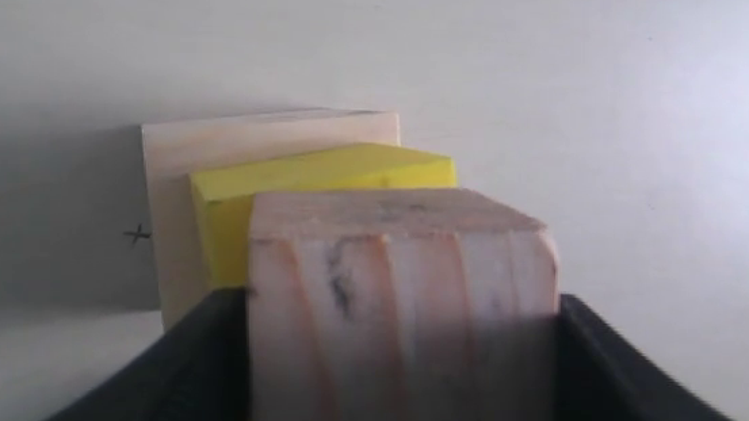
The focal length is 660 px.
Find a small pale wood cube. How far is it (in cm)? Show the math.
Pixel: (404, 305)
Opposite edges: (252, 353), (551, 353)
Size in pixels = 551 - 252 = 299 px
True size: about 4.6 cm
Distance from the camera = focal length * true size / size in pixels = 660 * 4.6 / 299 = 10.2 cm
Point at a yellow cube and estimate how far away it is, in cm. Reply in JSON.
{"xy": [224, 192], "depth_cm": 15.0}
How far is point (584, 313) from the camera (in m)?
0.107
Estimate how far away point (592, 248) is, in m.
0.353
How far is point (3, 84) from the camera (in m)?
0.248
